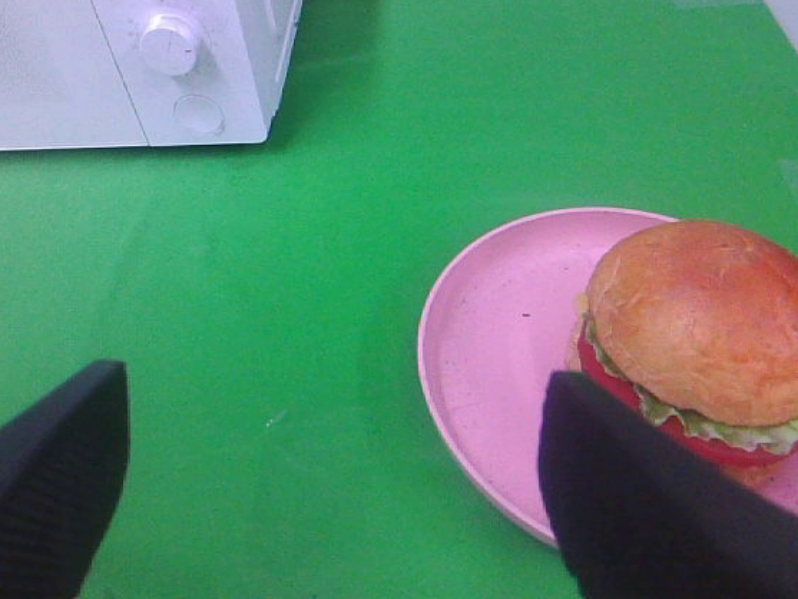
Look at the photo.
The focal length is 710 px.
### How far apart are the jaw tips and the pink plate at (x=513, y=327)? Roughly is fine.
12 inches

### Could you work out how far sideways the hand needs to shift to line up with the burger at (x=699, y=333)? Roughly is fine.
Right: 6 inches

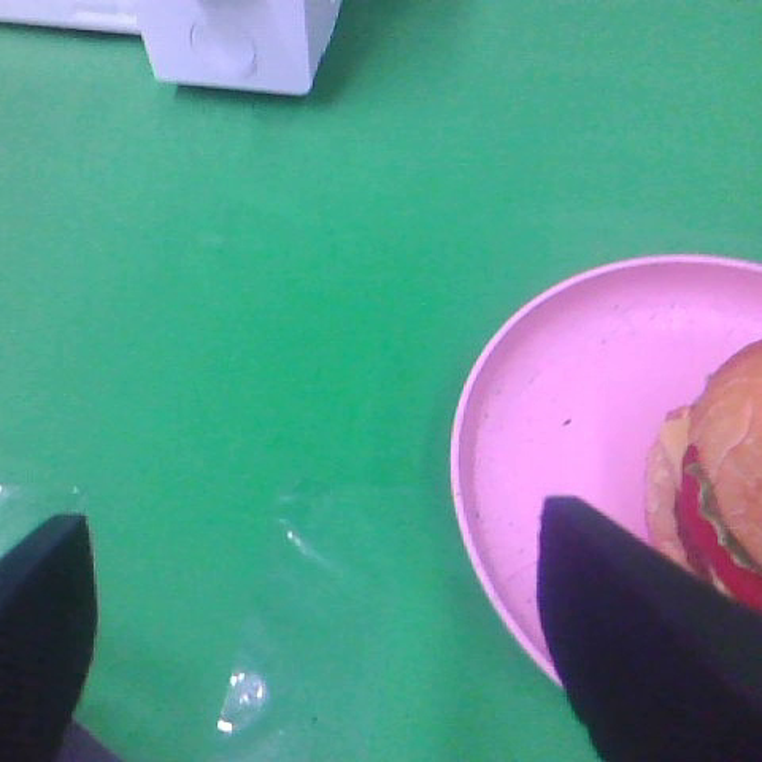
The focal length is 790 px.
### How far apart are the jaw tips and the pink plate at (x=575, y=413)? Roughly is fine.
10 inches

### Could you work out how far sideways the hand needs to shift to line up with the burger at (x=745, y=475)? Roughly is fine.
Right: 6 inches

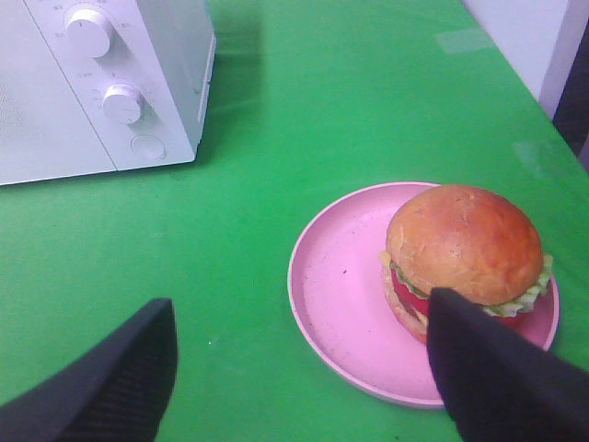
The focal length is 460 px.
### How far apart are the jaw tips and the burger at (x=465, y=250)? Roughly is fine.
8 inches

